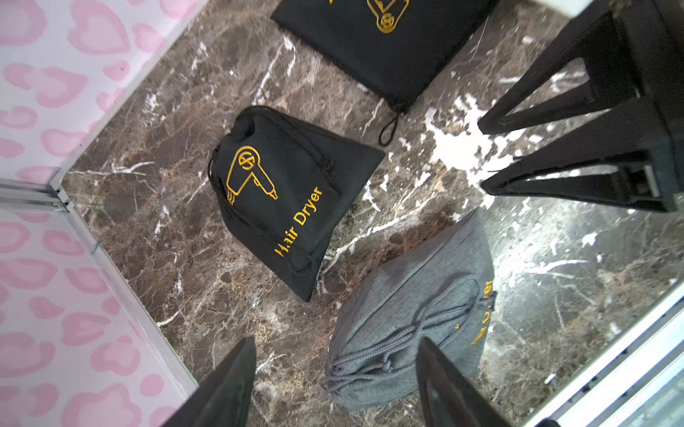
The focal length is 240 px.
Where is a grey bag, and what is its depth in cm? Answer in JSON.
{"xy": [407, 318], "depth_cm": 20.9}
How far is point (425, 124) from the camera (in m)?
0.32
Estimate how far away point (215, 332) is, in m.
0.35
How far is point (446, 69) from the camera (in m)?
0.32
